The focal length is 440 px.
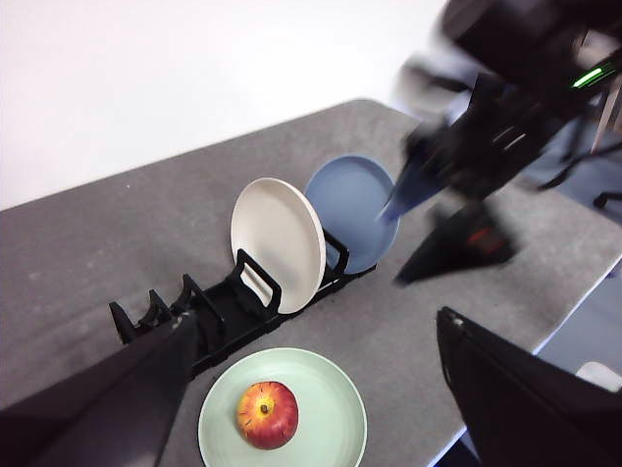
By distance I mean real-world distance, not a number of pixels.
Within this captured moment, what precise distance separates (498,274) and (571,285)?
125 mm

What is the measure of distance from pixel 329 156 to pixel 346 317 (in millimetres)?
465

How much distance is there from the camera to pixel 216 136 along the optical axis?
3.426 feet

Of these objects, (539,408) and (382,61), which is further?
(382,61)

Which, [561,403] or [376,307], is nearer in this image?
[561,403]

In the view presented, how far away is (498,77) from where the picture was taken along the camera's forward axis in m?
0.29

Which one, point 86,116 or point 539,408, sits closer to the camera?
point 539,408

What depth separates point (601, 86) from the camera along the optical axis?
0.28 meters

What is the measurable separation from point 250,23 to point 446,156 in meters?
0.74

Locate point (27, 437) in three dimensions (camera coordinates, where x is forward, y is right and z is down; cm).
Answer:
(6.6, -4.1, 3.0)

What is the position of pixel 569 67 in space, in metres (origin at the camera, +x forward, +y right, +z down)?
(0.275, 0.160, -0.103)

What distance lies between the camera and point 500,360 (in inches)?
3.79

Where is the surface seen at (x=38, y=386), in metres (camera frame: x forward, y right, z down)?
(0.572, -0.345, 0.194)

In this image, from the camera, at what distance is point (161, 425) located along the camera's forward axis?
0.354ft

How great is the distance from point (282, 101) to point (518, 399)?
1.09 m

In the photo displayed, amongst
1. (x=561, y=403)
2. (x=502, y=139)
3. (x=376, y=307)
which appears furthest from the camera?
(x=376, y=307)

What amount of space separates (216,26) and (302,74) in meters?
0.27

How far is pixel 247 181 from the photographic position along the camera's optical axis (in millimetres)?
938

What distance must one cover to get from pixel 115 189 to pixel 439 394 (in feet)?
2.28

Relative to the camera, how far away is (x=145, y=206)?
85.3 centimetres

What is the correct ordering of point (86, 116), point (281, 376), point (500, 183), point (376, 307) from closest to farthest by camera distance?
point (500, 183)
point (281, 376)
point (376, 307)
point (86, 116)

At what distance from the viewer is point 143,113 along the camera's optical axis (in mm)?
895

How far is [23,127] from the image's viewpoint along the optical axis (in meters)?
0.77
